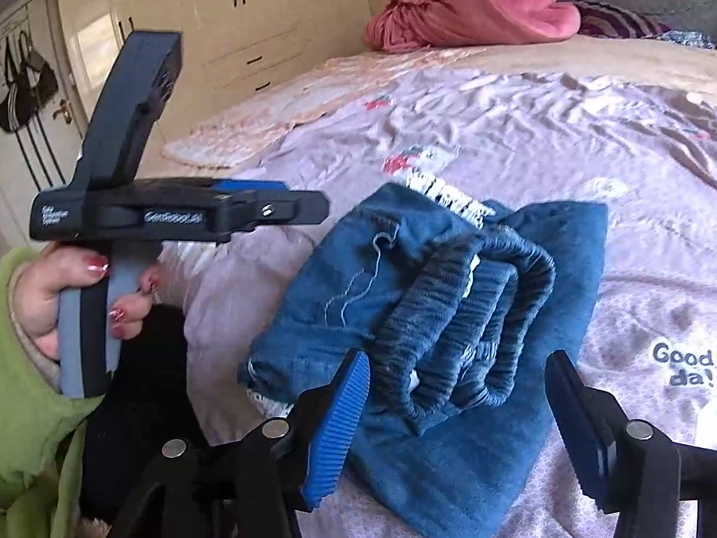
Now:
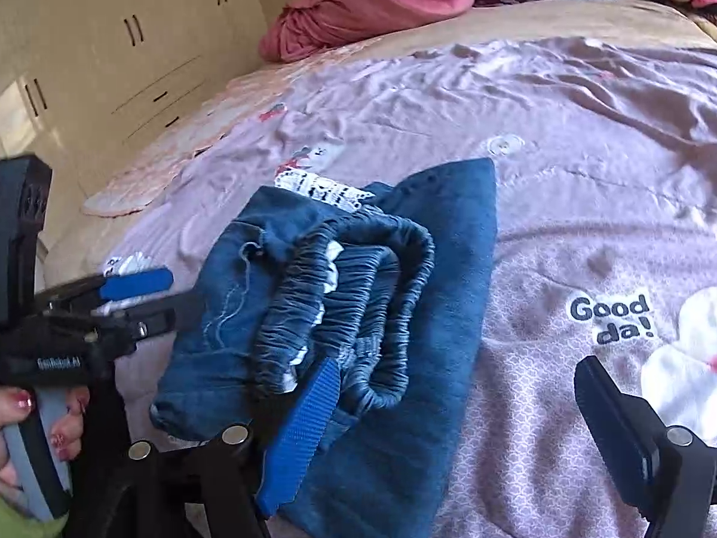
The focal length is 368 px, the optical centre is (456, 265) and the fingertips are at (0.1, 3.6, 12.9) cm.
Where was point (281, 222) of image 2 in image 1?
[413, 222]
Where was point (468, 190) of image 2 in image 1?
[586, 231]
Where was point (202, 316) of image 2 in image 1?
[318, 290]
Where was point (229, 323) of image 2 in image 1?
[354, 304]
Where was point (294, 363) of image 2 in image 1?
[423, 354]
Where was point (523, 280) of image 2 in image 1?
[617, 318]
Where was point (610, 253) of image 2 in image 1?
[692, 309]
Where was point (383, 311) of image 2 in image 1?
[501, 322]
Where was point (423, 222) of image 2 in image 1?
[544, 250]
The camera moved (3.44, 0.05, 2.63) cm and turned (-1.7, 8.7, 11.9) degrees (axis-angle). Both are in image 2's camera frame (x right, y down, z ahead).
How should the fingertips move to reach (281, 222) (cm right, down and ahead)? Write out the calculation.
In image 1: (413, 222)
Lens distortion: too large to triangulate
Depth by eye ≈ 18.4 cm
Right of the camera ≈ -9.6 cm
Down from the camera ≈ -2.3 cm
Offset = (right, down, depth) − fingertips = (-9.6, -2.3, 18.4) − (0.1, 3.6, 12.9) = (-9.7, -5.9, 5.5) cm
Between the fingers? no
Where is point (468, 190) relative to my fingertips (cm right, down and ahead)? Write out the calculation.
In image 1: (586, 231)
Lens distortion: too large to triangulate
Depth by eye ≈ 20.6 cm
Right of the camera = (x − centre x) × depth / focal length = (468 − 456) × 20.6 / 368 = 0.7 cm
Down from the camera = (y − centre y) × depth / focal length = (190 − 265) × 20.6 / 368 = -4.2 cm
Offset = (right, down, depth) − fingertips = (0.7, -4.2, 20.6) − (0.1, 3.6, 12.9) = (0.6, -7.8, 7.7) cm
Between the fingers? no
